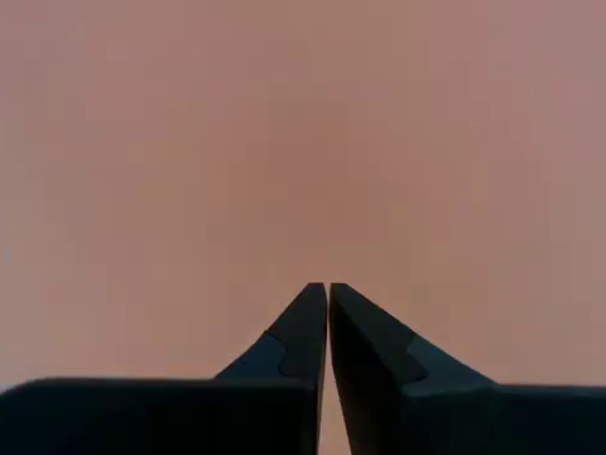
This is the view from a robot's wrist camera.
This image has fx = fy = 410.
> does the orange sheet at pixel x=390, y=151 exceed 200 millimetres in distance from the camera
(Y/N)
N
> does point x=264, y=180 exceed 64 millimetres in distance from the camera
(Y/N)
Y
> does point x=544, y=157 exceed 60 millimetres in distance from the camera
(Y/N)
Y
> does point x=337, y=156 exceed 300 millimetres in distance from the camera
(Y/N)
N
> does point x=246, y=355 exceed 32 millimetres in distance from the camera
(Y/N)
Y
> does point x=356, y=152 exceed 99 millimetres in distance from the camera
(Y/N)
Y
